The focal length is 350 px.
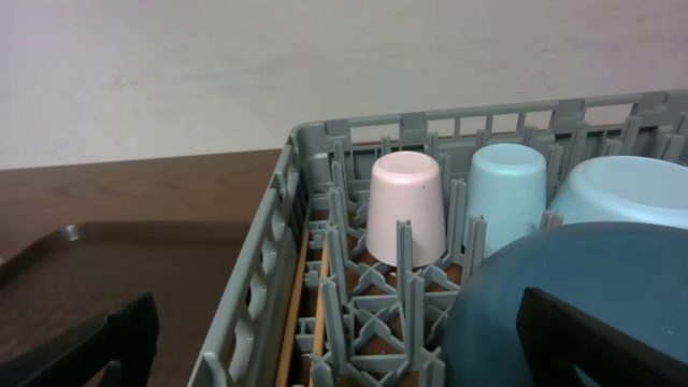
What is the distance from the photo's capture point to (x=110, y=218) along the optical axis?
491mm

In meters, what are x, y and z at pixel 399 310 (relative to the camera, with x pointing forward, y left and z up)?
(0.280, -0.047, -0.095)

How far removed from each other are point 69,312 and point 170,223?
0.454ft

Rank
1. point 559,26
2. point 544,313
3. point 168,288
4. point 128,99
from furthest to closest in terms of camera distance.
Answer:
point 128,99
point 559,26
point 168,288
point 544,313

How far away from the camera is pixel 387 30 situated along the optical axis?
52.7cm

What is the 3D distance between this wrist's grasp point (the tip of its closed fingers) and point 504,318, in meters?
0.107

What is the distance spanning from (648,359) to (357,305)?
243 mm

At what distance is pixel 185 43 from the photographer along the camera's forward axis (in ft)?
1.823

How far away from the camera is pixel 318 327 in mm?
271

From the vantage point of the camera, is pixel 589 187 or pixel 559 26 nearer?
pixel 589 187

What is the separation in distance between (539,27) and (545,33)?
0.015 metres

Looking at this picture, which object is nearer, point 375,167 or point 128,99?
point 375,167

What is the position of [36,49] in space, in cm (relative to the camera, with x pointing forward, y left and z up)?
(57.8, 50.9, 23.7)

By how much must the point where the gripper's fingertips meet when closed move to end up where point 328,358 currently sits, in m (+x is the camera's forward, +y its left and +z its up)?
(0.147, 0.008, -0.081)

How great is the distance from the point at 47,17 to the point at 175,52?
0.673ft

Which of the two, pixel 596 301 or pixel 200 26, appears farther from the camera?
pixel 200 26

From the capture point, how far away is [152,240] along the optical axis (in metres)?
0.427

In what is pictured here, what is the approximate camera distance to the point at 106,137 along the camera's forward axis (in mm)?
648

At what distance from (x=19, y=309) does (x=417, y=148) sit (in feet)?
1.527

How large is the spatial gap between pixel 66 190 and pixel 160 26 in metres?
0.318

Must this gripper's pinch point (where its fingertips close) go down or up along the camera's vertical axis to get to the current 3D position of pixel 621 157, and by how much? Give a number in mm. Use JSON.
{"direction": "up", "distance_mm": 64}

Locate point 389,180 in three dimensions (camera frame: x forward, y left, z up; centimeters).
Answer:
(28.3, -3.9, 1.0)

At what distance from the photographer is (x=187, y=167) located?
60.9 cm

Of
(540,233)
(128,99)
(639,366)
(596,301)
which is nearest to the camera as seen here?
(639,366)

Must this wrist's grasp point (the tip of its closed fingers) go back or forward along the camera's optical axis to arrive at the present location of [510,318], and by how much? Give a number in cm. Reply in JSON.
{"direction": "forward", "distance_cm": 6.9}

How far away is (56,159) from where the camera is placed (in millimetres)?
681

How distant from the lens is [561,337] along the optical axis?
7.7 cm
